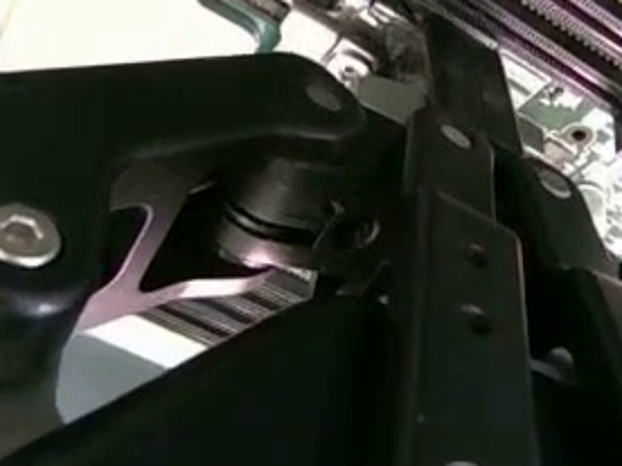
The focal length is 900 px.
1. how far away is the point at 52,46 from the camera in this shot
About 158 mm from the camera.
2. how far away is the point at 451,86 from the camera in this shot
About 134 mm from the camera.
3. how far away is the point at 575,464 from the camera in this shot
About 82 mm from the camera.
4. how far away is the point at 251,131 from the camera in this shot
About 101 mm from the camera.
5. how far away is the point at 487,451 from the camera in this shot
About 69 mm from the camera.
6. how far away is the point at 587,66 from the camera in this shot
About 145 mm from the camera.
